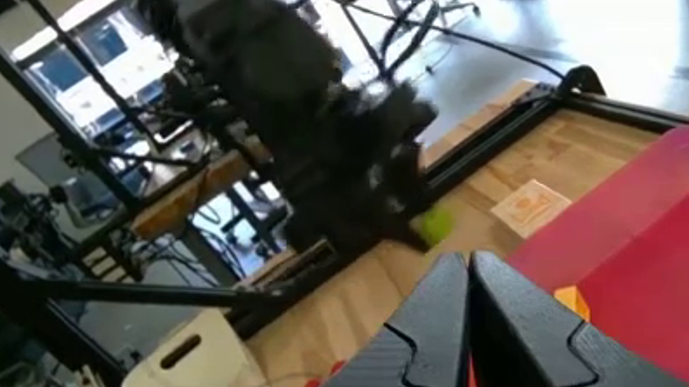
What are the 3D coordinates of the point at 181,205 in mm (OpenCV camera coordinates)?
(-482, 36, 1784)

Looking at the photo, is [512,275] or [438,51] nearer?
[512,275]

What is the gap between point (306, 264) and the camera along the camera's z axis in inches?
33.42

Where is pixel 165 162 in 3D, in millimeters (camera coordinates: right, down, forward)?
(-643, -115, 2174)

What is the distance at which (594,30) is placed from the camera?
344.4 centimetres

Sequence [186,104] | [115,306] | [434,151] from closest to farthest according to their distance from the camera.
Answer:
[115,306] < [434,151] < [186,104]

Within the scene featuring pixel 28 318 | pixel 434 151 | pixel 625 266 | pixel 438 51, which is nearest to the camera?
pixel 625 266

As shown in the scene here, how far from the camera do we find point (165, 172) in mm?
2065

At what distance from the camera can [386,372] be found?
0.06m

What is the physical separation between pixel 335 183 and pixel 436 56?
4.20 m

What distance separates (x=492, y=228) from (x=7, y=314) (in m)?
0.58

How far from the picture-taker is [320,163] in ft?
1.53

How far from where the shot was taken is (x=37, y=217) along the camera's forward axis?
1.91 metres

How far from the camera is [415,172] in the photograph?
0.50m

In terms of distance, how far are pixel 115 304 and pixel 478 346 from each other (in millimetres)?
785

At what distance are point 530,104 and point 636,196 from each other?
375 millimetres

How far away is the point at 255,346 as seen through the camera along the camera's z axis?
0.78 meters

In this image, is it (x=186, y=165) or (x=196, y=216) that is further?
(x=186, y=165)

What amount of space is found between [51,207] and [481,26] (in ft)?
12.98

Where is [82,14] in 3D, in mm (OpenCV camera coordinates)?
(-1732, -1199, 4032)

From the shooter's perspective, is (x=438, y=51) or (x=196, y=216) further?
(x=438, y=51)

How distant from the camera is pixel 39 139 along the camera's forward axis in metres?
3.82

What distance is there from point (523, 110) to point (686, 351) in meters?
0.56
